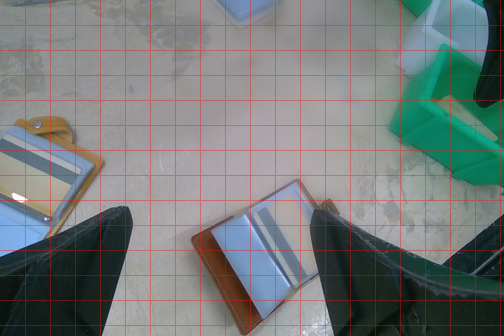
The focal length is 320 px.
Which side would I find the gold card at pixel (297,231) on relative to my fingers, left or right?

right

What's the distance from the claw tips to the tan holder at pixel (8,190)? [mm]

269

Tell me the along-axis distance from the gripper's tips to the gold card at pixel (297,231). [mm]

99

